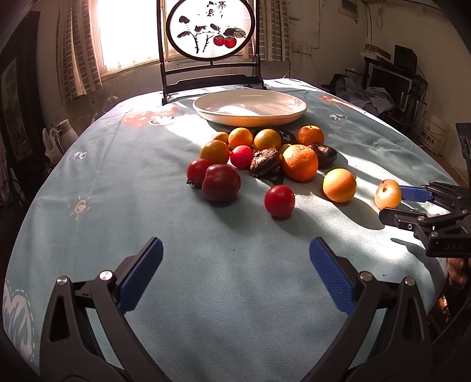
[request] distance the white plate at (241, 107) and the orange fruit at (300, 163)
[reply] 0.277 metres or so.
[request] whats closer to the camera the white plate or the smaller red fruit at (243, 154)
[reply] I'd say the smaller red fruit.
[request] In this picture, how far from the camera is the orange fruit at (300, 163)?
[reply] It's about 0.193 metres away.
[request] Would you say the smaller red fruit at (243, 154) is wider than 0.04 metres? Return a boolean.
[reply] false
